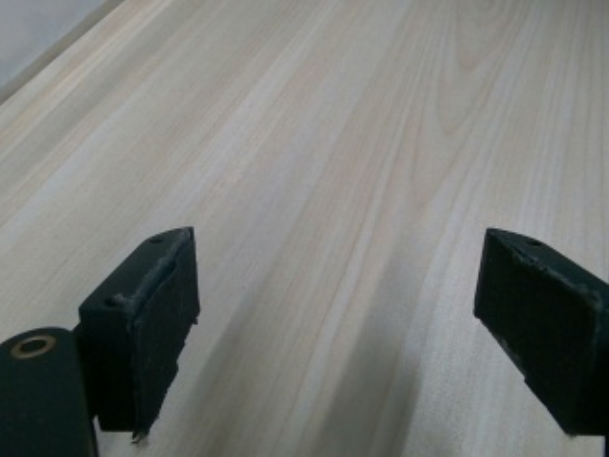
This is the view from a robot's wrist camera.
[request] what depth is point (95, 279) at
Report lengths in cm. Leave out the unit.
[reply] 12.6
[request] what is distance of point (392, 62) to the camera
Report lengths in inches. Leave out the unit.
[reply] 7.4
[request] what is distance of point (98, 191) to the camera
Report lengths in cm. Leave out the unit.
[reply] 14.1
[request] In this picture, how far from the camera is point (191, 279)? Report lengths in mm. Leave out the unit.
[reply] 92
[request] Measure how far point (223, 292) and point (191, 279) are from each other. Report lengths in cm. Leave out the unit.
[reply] 3.7
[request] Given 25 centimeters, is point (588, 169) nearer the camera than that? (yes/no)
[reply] Yes.
